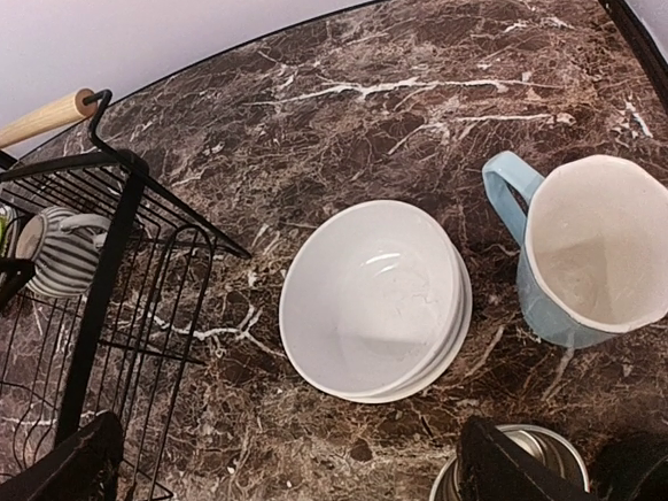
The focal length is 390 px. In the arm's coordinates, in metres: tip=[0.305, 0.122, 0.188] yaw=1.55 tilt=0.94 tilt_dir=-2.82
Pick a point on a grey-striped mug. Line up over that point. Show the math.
Grey-striped mug: pixel (62, 240)
Going straight down, the gripper lands at: (405, 417)
Gap right in the image ≈ -0.296 m
Gap up in the image ≈ 0.156 m
Image right, in the arm's axes = (cos(yaw), sin(yaw)) = (cos(1.55), sin(1.55)) = (0.021, 1.000)
Image up, in the arm's axes = (-sin(yaw), cos(yaw)) = (-1.000, 0.021)
Move = gap right × image right + gap up × image up = -0.296 × (0.021, 1.000) + 0.156 × (-1.000, 0.021) = (-0.162, -0.293) m
Goal = tip + move = (0.305, 0.122) + (-0.162, -0.293) = (0.143, -0.171) m
Distance to move = √((-0.162)² + (-0.293)²) = 0.335 m
Lined up to begin with (within 0.02 m)? 0.335 ≥ 0.02, so no
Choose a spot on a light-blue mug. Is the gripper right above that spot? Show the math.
Light-blue mug: pixel (592, 234)
Going straight down, the gripper lands at: (405, 417)
Gap right in the image ≈ 0.139 m
Gap up in the image ≈ 0.092 m
Image right, in the arm's axes = (cos(yaw), sin(yaw)) = (cos(1.55), sin(1.55)) = (0.021, 1.000)
Image up, in the arm's axes = (-sin(yaw), cos(yaw)) = (-1.000, 0.021)
Move = gap right × image right + gap up × image up = 0.139 × (0.021, 1.000) + 0.092 × (-1.000, 0.021) = (-0.089, 0.141) m
Goal = tip + move = (0.305, 0.122) + (-0.089, 0.141) = (0.216, 0.263) m
Distance to move = √((-0.089)² + 0.141²) = 0.167 m
Lined up (within 0.02 m)? 0.167 ≥ 0.02, so no
